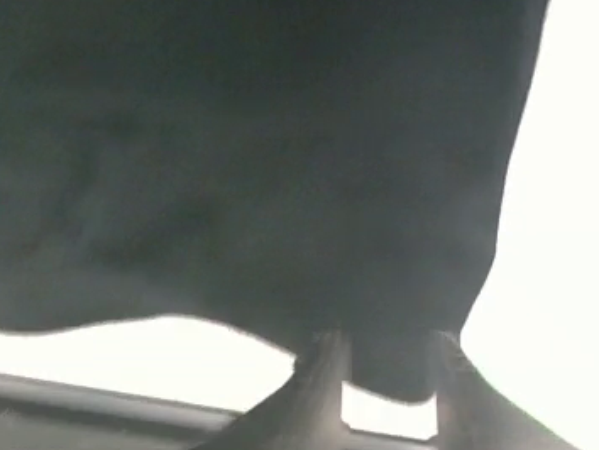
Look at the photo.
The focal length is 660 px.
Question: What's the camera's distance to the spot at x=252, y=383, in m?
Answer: 0.287 m

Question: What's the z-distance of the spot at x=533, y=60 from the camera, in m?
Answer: 0.159 m

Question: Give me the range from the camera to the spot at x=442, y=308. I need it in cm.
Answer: 21.7 cm

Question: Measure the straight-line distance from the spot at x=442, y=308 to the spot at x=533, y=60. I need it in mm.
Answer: 91 mm

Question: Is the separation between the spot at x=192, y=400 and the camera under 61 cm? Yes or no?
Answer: yes

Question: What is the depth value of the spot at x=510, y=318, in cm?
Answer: 22.5 cm

